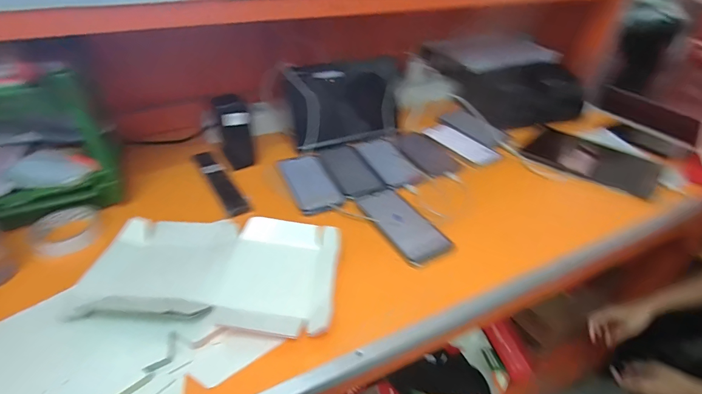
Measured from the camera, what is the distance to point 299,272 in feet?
1.662

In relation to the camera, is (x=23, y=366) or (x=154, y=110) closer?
(x=23, y=366)

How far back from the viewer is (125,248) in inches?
20.39

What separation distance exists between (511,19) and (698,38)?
892 mm

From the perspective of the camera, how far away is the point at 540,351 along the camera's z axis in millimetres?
1034

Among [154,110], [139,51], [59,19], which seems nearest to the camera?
[59,19]

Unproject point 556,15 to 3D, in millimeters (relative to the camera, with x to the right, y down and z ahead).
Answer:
(577, -510, 1045)

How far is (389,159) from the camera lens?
2.338 ft

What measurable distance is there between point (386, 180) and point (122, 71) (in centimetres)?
48.7

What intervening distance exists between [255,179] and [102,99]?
278 millimetres

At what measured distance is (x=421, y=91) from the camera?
3.331 ft

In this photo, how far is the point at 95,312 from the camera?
431 millimetres

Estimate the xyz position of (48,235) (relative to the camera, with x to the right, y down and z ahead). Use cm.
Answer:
(-44.1, 5.7, 54.7)

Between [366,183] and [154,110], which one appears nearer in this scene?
[366,183]

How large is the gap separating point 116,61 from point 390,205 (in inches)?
19.93

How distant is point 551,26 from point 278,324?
1.112 meters

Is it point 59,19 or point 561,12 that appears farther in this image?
point 561,12

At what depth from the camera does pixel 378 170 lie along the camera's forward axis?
27.00 inches

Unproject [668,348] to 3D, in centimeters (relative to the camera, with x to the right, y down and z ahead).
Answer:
(103.1, 49.1, 117.8)

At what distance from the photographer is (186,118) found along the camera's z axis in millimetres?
809

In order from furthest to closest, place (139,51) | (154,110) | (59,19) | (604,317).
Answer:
(604,317), (154,110), (139,51), (59,19)

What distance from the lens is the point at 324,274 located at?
0.500 m

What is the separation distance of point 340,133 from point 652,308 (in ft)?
2.435
